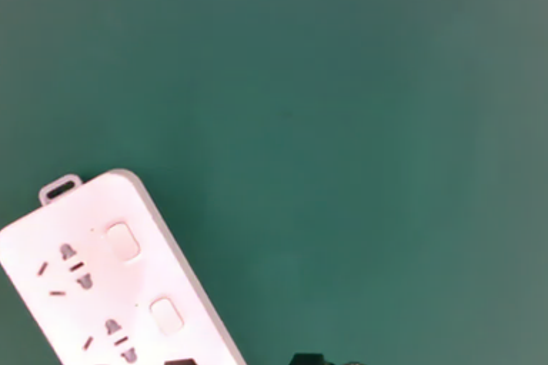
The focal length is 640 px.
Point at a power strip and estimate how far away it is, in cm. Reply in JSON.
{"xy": [112, 290], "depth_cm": 31.0}
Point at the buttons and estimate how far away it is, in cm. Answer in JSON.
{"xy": [127, 240], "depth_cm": 30.8}
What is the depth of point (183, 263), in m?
0.322
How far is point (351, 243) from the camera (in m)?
0.340
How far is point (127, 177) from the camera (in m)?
0.306
